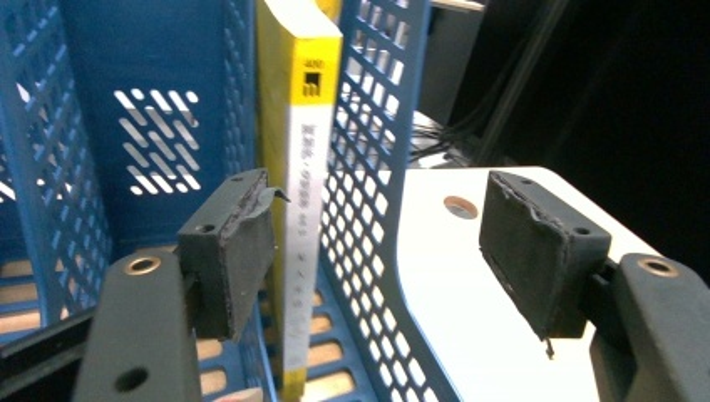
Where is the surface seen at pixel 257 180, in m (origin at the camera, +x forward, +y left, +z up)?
(0.097, 0.026, 0.006)

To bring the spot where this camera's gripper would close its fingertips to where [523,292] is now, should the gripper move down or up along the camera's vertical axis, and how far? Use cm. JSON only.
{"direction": "down", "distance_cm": 2.1}

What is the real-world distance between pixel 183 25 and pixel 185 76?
3.2cm

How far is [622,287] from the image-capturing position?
0.066 m

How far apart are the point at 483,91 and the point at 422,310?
1648 millimetres

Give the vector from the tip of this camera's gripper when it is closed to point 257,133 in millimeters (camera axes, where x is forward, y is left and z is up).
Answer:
(64, 57, 35)

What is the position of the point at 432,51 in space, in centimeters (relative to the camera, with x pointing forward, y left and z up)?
(186.3, -40.1, 77.2)

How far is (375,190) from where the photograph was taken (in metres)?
0.229

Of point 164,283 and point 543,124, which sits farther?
point 543,124

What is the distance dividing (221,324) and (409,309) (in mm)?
145

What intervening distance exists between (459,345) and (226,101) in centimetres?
25.7

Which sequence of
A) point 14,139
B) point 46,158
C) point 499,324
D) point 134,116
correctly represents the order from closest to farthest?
point 14,139 → point 46,158 → point 134,116 → point 499,324

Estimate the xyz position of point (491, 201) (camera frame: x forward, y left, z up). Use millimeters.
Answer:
(104, -39, 0)

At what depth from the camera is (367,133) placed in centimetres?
23.7

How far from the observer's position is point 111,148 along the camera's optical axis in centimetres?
25.0

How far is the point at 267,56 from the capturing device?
141 millimetres

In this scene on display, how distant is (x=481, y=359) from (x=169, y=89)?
308 mm

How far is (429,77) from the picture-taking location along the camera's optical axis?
1.941m

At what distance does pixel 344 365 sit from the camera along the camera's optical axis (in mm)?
257

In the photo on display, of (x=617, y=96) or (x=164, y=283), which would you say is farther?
(x=617, y=96)

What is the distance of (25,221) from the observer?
0.133m

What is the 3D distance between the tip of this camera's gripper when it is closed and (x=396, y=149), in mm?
98

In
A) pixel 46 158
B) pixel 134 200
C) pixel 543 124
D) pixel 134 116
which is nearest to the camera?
pixel 46 158

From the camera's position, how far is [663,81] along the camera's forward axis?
3.662 feet

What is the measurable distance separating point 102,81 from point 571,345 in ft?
1.372

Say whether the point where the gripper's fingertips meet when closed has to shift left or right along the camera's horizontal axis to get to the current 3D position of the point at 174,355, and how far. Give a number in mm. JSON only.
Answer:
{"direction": "left", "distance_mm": 35}

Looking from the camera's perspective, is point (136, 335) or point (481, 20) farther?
point (481, 20)
